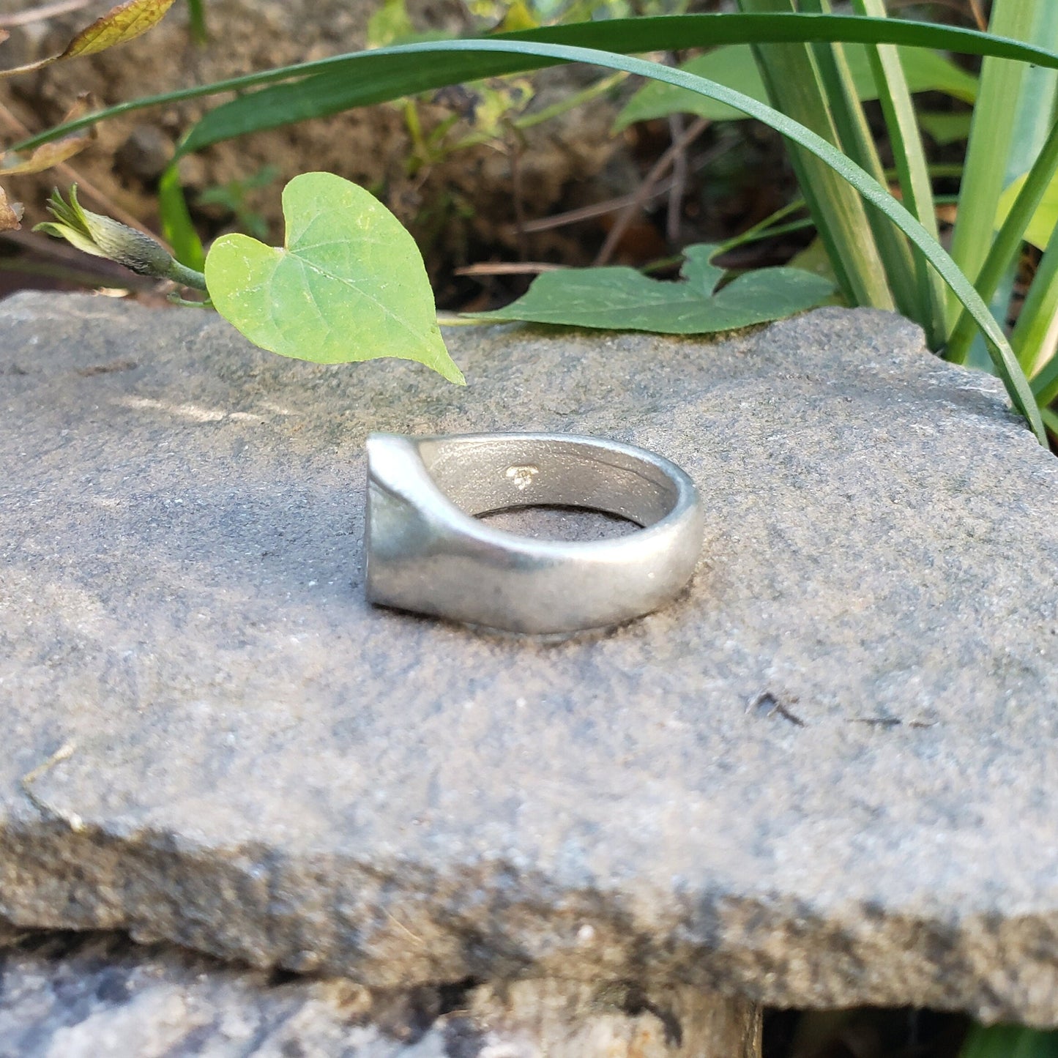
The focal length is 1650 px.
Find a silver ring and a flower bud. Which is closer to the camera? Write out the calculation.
Silver ring: at (511, 564), depth ≈ 12.0 cm
Flower bud: at (106, 237), depth ≈ 14.8 cm
Compare the depths: 12.0 < 14.8
Closer to the camera: silver ring
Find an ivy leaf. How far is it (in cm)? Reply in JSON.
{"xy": [668, 299], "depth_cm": 17.2}
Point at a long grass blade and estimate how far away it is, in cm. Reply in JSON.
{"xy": [816, 149], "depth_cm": 14.2}
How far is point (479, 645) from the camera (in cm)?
12.4
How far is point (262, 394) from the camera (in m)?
0.163
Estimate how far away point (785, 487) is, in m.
0.142
